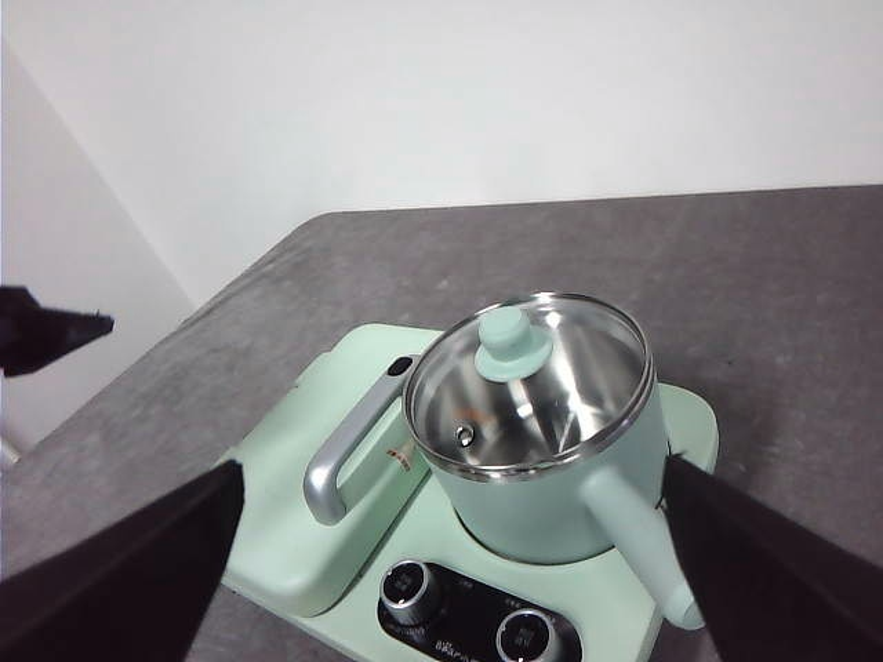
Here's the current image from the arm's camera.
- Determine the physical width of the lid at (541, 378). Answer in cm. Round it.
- Around 11 centimeters across.
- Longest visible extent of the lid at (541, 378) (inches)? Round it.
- I make the lid at (541, 378) about 6 inches.
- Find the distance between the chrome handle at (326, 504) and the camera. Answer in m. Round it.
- Roughly 0.41 meters.
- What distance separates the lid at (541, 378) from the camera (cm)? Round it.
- Somewhere near 36 centimeters.
